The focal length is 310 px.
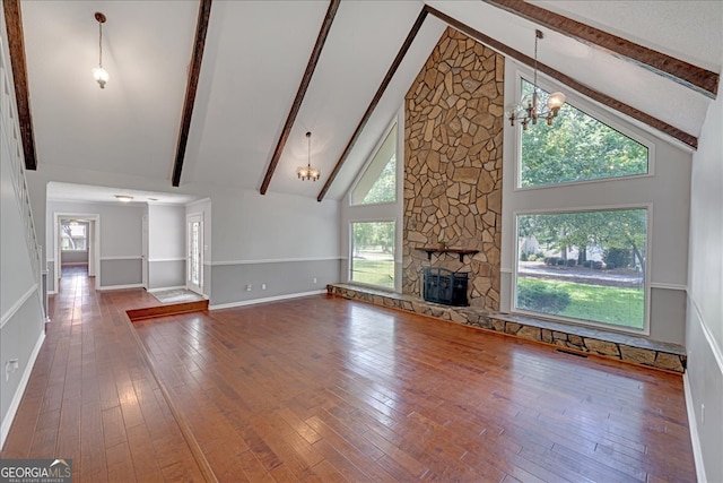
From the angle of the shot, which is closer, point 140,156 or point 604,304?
point 604,304

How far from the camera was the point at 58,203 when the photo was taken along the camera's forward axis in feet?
26.4

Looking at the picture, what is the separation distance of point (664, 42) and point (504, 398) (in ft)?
10.6

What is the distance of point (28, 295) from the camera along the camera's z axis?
333 cm

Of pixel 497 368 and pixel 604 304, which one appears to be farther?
pixel 604 304

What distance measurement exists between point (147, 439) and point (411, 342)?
3.43m

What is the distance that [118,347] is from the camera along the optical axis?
4141mm

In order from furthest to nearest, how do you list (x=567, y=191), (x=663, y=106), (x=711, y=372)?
1. (x=567, y=191)
2. (x=663, y=106)
3. (x=711, y=372)

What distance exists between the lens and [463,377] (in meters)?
3.63

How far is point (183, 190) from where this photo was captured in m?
6.48

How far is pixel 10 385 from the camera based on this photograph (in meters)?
2.58

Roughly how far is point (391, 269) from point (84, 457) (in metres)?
6.28

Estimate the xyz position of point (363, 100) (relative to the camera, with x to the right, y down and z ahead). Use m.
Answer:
(0.04, -2.97, 6.57)

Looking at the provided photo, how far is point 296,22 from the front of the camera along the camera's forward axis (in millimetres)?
4688

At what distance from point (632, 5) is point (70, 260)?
714 inches

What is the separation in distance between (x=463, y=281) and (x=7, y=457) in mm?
6025

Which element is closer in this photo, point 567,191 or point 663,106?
point 663,106

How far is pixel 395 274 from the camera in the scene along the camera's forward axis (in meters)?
7.57

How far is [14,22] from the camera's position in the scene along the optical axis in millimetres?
3492

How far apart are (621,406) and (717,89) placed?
2802 mm

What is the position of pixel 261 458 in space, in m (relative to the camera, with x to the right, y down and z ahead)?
(-0.73, 1.59, 2.29)

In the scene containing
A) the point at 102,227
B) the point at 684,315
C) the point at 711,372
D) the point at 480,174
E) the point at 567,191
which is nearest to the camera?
the point at 711,372

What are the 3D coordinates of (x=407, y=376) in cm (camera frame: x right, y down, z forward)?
(54, 158, 366)
